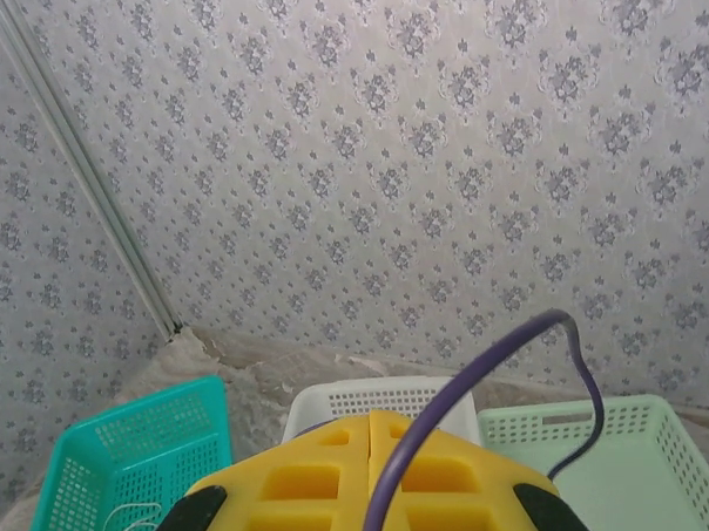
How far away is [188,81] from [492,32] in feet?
1.477

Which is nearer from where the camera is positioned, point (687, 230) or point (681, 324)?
point (687, 230)

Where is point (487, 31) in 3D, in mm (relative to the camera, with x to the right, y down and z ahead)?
(150, -264, 506)

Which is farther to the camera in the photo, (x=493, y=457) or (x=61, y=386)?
(x=61, y=386)

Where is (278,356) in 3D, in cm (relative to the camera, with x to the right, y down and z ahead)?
(-15.3, 18.5, 93.1)

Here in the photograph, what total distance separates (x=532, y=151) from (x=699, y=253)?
0.799ft

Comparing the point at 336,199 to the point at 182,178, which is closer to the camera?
the point at 336,199

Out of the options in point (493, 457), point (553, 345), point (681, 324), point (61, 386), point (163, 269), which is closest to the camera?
point (493, 457)

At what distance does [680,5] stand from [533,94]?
152 mm

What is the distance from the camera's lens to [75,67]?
762mm

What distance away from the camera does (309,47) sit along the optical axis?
1.952 ft

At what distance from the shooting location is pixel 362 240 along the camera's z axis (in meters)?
0.749

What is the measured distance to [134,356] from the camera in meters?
1.030

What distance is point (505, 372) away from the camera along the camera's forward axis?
0.796m

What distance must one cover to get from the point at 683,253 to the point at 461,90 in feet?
1.137

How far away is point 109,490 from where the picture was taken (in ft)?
2.412

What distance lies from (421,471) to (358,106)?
597mm

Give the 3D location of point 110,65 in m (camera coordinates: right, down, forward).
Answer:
(-0.391, -0.323, 0.733)

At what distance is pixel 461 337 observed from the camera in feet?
2.590

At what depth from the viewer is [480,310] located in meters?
0.740

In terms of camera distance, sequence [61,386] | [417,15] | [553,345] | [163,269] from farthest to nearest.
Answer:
[163,269] > [61,386] > [553,345] > [417,15]

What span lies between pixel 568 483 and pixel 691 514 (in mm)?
137

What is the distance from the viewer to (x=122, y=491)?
0.733 metres
